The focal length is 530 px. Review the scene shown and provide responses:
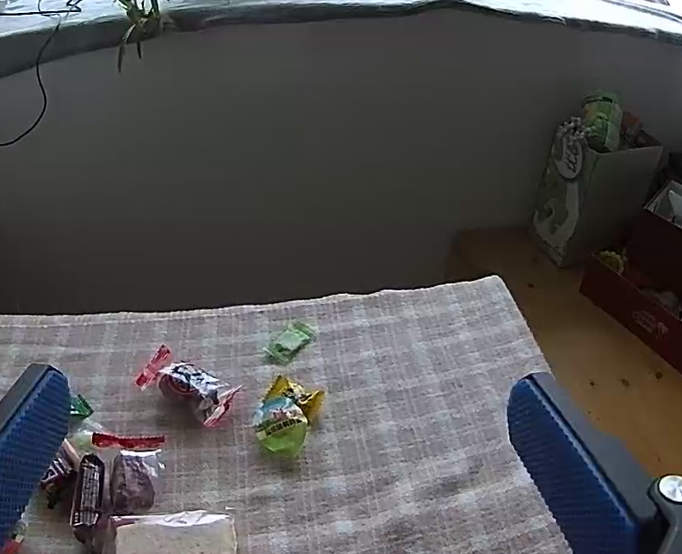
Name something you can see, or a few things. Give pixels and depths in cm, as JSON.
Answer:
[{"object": "table", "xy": [412, 523], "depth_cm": 34.9}, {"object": "paper bag", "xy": [584, 187], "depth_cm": 84.4}, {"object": "red-ended sweet", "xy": [188, 381], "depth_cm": 40.0}]

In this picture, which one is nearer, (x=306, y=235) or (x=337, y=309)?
(x=337, y=309)

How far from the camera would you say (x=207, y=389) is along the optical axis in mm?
401

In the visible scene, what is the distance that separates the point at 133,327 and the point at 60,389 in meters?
0.400

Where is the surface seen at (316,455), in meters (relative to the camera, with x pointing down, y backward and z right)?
(0.137, -0.392, -0.017)

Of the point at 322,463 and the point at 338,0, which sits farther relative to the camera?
the point at 338,0

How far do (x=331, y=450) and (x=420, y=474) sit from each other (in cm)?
7.1

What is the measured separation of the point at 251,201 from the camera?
2.842ft

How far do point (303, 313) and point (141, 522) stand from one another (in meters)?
0.257

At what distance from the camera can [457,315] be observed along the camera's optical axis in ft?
1.675

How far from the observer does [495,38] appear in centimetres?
76.3

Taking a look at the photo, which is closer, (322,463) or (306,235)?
(322,463)

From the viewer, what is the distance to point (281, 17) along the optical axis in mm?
687

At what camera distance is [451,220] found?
98.4 cm

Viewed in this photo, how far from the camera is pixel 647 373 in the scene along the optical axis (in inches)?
29.57

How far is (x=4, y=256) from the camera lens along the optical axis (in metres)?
0.836

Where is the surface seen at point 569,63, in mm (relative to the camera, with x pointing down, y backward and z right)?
(-357, -810, 407)

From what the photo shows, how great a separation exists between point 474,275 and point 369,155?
28.8 centimetres
